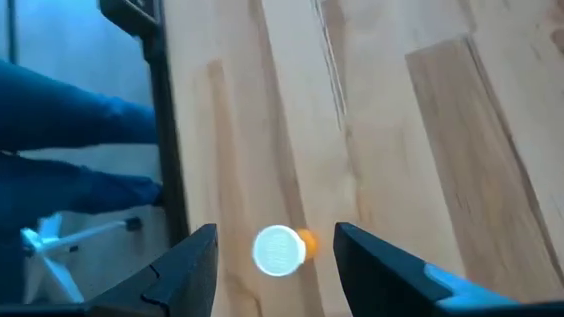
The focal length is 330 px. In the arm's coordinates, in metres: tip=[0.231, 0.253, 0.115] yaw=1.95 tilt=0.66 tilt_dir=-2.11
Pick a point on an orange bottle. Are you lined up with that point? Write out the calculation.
Orange bottle: pixel (279, 248)
Where the gripper would land if it went straight down: (344, 232)
Gap right in the picture: about -0.022 m
Gap up in the picture: about -0.007 m
Picture right, in the arm's axes = (cos(yaw), sin(yaw)) = (cos(1.95), sin(1.95)) = (-0.370, 0.929)
Picture up, in the arm's axes = (-sin(yaw), cos(yaw)) = (-0.929, -0.370)
Move = gap right * picture right + gap up * picture up = -0.022 * (-0.370, 0.929) + (-0.007) * (-0.929, -0.370) = (0.015, -0.018) m
Target = tip + move = (0.231, 0.253) + (0.015, -0.018) = (0.246, 0.235) m
Length of the move = sqrt(0.015^2 + (-0.018)^2) = 0.023 m
Lined up (within 0.02 m)? 0.023 >= 0.02, so no
